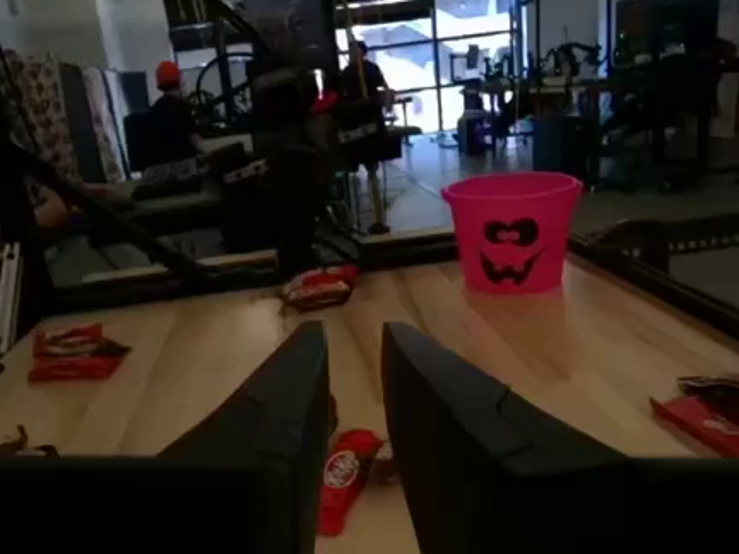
The red candy bar seen at column 360, row 443 and the hot pink bucket: which one is nearer to the camera? The red candy bar.
Edge to edge, how wide is the hot pink bucket? Roughly is fine. Roughly 12 cm.
Let me check the distance from the hot pink bucket seen at column 512, row 206 to the red candy bar seen at column 360, row 443. Roughly is fine. Roughly 33 cm.
